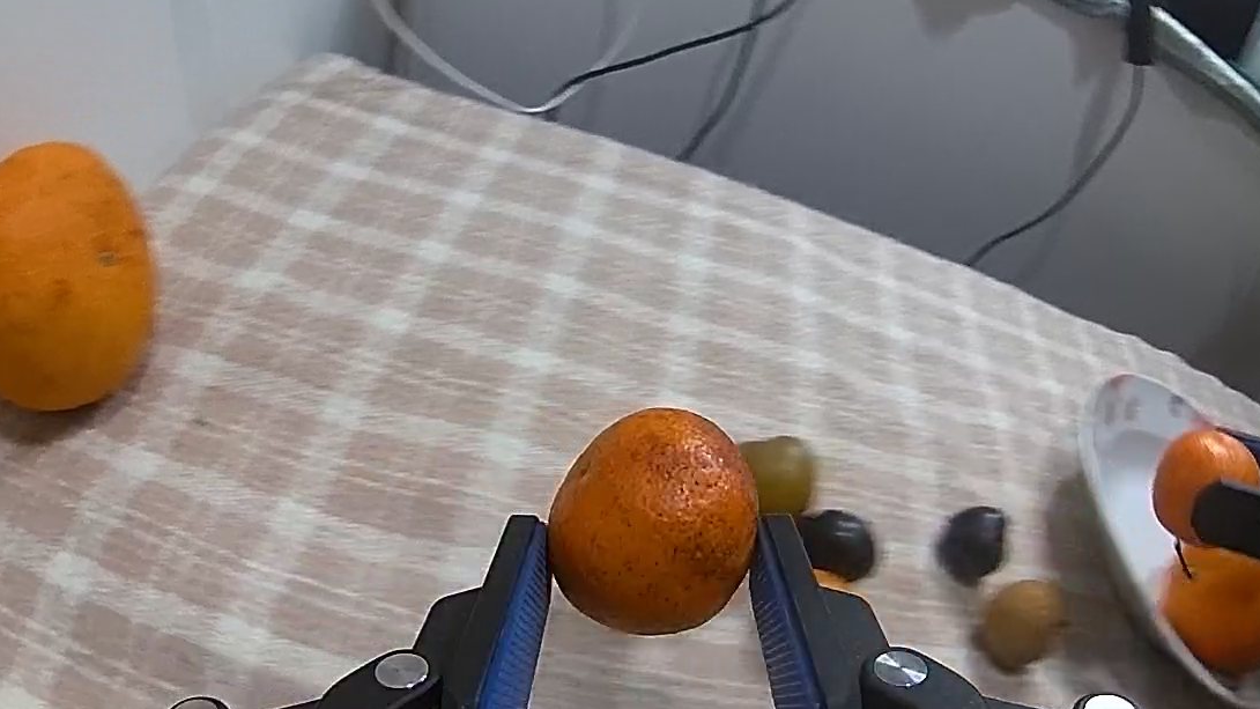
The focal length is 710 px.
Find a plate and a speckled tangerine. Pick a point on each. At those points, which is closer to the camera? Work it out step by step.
Plate: pixel (1114, 462), depth ~ 27.0 cm
Speckled tangerine: pixel (652, 518), depth ~ 11.0 cm
Compare the depths: 11.0 < 27.0
Closer to the camera: speckled tangerine
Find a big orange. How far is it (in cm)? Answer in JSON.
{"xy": [51, 274], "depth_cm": 12.7}
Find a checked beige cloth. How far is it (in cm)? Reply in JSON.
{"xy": [317, 302], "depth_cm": 21.3}
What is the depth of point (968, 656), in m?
0.195
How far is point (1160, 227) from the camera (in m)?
0.499
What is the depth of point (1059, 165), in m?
0.479
